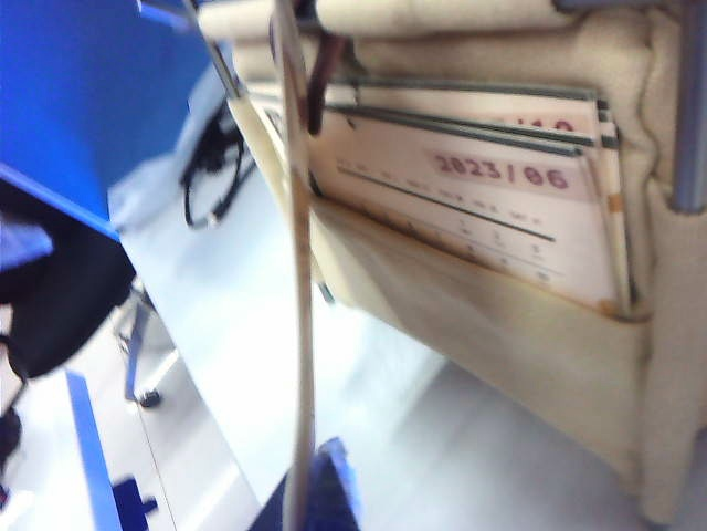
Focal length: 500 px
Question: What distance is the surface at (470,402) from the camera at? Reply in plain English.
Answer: The distance from the camera to the surface at (470,402) is 0.213 metres.

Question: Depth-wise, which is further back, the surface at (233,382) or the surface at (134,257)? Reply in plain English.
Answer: Looking at the surface at (233,382) and the surface at (134,257), the one further back is the surface at (134,257).

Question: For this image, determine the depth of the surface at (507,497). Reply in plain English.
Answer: The estimated depth of the surface at (507,497) from the camera is 0.187 metres.

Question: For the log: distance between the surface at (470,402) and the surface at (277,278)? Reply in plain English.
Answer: Straight-line distance, the surface at (470,402) to the surface at (277,278): 0.169 metres.

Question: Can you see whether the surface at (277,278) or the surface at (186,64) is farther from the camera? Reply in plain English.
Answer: In terms of distance to the camera, between the surface at (277,278) and the surface at (186,64) the larger belongs to the surface at (186,64).

